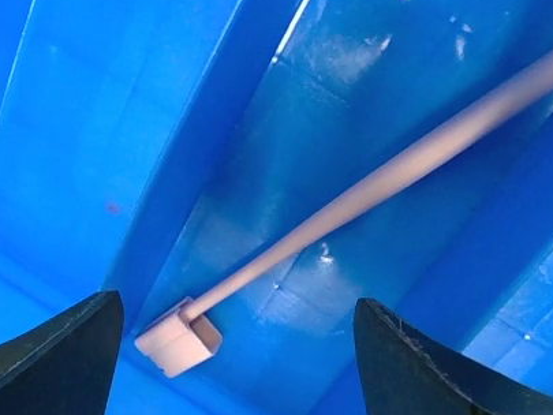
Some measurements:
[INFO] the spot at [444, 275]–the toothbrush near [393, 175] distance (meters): 0.037
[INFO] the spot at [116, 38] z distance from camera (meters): 0.178
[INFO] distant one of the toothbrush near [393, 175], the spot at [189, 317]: spot at [189, 317]
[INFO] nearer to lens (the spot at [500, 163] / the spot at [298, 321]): spot at [500, 163]
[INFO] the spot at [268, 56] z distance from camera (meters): 0.170
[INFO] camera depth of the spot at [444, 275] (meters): 0.170
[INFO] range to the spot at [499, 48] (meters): 0.158
